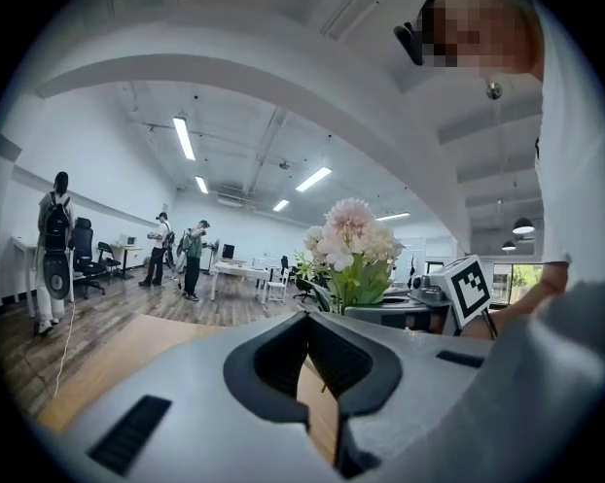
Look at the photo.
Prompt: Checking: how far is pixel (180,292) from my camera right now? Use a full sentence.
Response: The distance between the lens and pixel (180,292) is 2.53 m.

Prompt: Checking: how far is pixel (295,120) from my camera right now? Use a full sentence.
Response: The distance between the lens and pixel (295,120) is 2.17 m.

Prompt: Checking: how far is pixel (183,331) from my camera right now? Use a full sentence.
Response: The distance between the lens and pixel (183,331) is 0.51 m.

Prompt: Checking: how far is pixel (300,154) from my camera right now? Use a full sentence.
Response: The distance between the lens and pixel (300,154) is 3.11 m.

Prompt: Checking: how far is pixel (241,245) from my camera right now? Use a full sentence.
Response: The distance between the lens and pixel (241,245) is 5.20 m.

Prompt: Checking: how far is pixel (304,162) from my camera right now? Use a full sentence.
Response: The distance between the lens and pixel (304,162) is 3.42 m.

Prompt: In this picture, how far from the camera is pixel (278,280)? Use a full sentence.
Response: In this image, the depth of pixel (278,280) is roughly 5.21 m.

